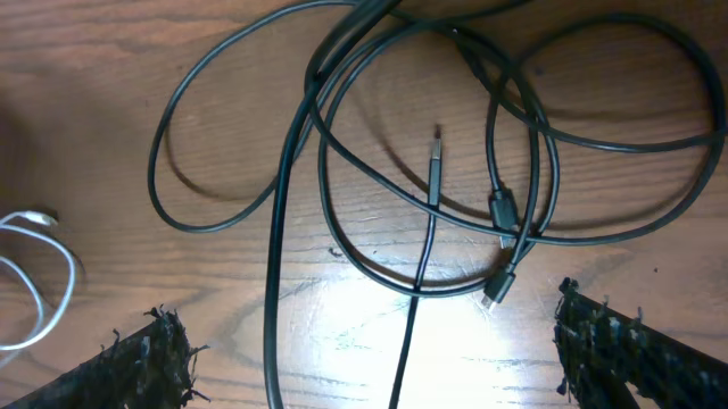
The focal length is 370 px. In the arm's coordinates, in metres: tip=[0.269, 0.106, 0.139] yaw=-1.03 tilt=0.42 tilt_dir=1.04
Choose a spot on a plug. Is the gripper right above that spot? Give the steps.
Plug: at (502, 202)
Going straight down, the gripper lands at: (409, 242)
Error right in the picture: about 0.056 m
Error up in the picture: about 0.027 m
Picture right, in the arm's axes = (cos(yaw), sin(yaw)) = (cos(-1.03), sin(-1.03)) = (0.515, -0.857)
Picture up, in the arm's axes = (-sin(yaw), cos(yaw)) = (0.857, 0.515)
Move = error right * picture right + error up * picture up = 0.056 * (0.515, -0.857) + 0.027 * (0.857, 0.515) = (0.052, -0.034) m
New position = tip + move = (0.269, 0.106) + (0.052, -0.034) = (0.321, 0.072) m
Distance to move = sqrt(0.052^2 + (-0.034)^2) = 0.062 m
Lined up (within 0.02 m)? 0.062 >= 0.02, so no
